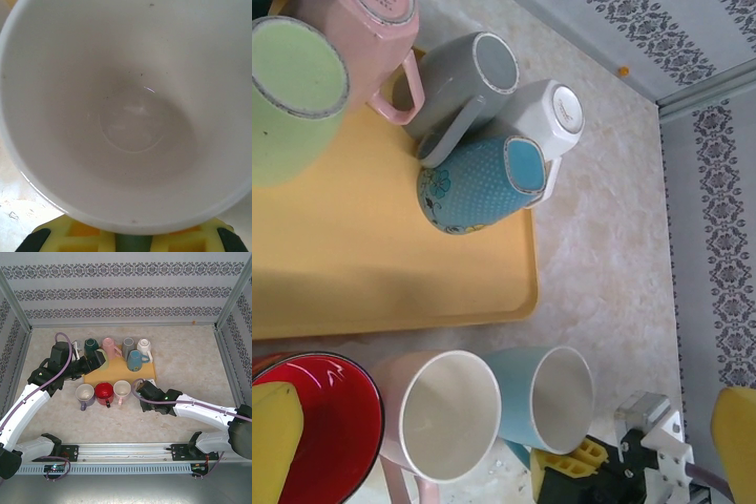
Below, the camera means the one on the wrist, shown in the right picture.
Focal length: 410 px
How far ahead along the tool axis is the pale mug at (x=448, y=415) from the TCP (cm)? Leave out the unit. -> 15.8
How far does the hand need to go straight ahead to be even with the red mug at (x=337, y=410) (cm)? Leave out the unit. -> 13.5
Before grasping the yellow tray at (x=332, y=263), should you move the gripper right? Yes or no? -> no
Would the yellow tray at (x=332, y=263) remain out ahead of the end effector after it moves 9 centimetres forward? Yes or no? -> yes
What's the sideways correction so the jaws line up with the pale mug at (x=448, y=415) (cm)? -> 4.4 to the left
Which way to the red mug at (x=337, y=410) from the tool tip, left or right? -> left
